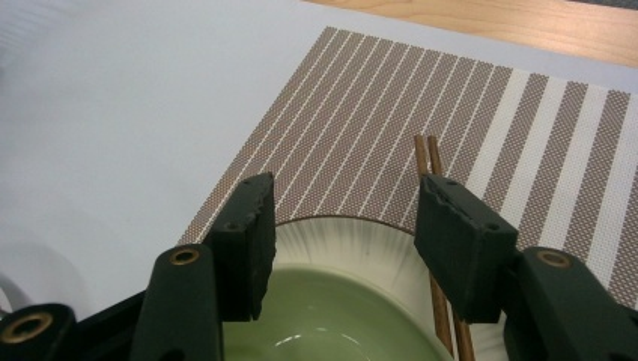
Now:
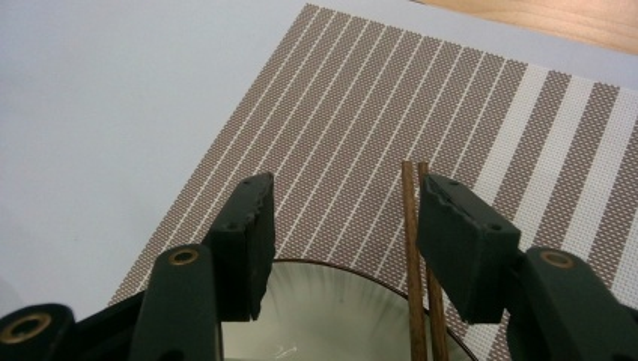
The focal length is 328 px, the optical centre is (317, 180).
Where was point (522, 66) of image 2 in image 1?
[508, 71]
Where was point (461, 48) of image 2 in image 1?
[457, 58]
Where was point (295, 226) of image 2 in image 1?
[323, 200]
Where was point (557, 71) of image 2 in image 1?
[537, 73]
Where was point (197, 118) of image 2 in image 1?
[235, 117]
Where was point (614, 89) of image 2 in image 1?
[584, 85]
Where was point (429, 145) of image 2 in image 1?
[435, 133]
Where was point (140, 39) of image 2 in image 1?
[183, 57]
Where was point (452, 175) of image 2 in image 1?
[455, 156]
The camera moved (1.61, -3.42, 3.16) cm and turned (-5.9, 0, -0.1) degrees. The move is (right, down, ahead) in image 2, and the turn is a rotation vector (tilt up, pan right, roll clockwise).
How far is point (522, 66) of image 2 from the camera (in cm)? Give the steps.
Match in image 1: (508, 71)
Lens distortion: small
Corrected for the turn = (508, 71) rotated by (5.9, 0, 0.1) degrees = (516, 32)
Parallax in y = 32 - 66 = -34 px
Pixels from centre = 32 - 180 = -148 px
Depth = (focal length * move down - pixels from centre * move ahead) / parallax = (328 * (-3.42) - (-148) * 3.16) / (-34) = (-1121.76 - (-467.68)) / (-34) = -654.08 / (-34) = 19.2 cm
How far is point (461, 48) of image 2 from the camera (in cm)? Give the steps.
Match in image 1: (457, 58)
Lens distortion: small
Corrected for the turn = (457, 58) rotated by (5.9, 0, 0.1) degrees = (464, 18)
Parallax in y = 18 - 48 = -30 px
Pixels from centre = 18 - 180 = -162 px
Depth = (focal length * move down - pixels from centre * move ahead) / parallax = (328 * (-3.42) - (-162) * 3.16) / (-30) = (-1121.76 - (-511.92)) / (-30) = -609.84 / (-30) = 20.3 cm
